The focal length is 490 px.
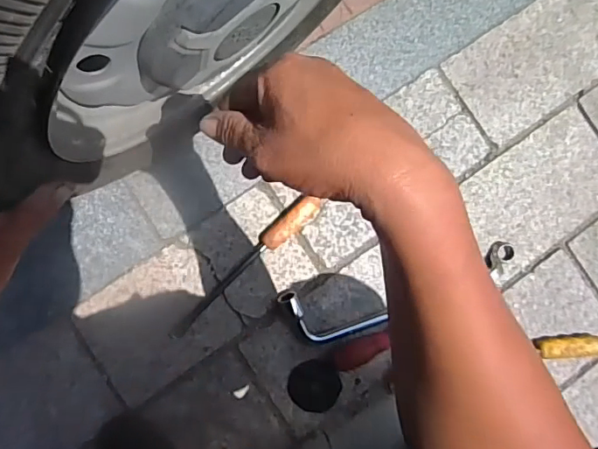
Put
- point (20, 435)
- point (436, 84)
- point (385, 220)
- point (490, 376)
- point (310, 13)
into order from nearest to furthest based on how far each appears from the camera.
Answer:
point (385, 220) → point (490, 376) → point (310, 13) → point (20, 435) → point (436, 84)

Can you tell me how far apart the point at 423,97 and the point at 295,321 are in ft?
1.19

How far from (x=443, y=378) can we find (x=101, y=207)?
18.47 inches

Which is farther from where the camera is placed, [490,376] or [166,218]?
[166,218]

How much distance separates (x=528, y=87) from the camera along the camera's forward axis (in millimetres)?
749

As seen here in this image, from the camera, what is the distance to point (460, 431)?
1.022ft

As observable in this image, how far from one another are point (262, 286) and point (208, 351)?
10.8cm

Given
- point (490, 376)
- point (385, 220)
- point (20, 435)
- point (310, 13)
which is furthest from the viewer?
point (20, 435)

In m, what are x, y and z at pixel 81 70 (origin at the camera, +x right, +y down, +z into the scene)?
(-0.140, -0.099, 0.294)

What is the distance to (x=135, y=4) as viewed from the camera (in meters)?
0.26

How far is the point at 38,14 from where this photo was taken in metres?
0.17

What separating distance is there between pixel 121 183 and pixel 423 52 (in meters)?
0.46

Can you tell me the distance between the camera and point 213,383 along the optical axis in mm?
652

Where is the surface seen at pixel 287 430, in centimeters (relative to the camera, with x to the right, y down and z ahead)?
(-1.9, 26.3, 67.3)

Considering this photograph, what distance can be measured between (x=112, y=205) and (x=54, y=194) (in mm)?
295

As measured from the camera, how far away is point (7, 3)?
161mm

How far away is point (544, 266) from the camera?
29.60 inches

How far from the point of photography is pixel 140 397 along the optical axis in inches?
24.73

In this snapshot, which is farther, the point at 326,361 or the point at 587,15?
the point at 587,15

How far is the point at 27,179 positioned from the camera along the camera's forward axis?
0.31 m

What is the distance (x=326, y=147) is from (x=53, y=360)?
51.5cm

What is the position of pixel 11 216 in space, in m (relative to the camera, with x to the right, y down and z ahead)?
(-0.199, -0.005, 0.320)

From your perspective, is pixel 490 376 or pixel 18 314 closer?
pixel 490 376
